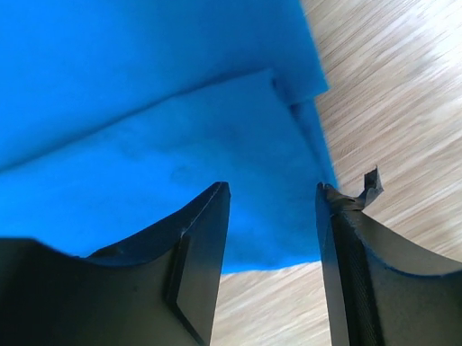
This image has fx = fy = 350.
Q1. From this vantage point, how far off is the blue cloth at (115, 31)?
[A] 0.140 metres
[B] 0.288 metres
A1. [A]

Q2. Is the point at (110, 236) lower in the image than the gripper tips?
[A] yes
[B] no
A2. [A]

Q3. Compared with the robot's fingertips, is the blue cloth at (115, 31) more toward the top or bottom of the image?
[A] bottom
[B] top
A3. [B]

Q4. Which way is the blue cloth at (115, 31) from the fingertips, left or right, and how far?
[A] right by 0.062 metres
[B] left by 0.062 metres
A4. [B]

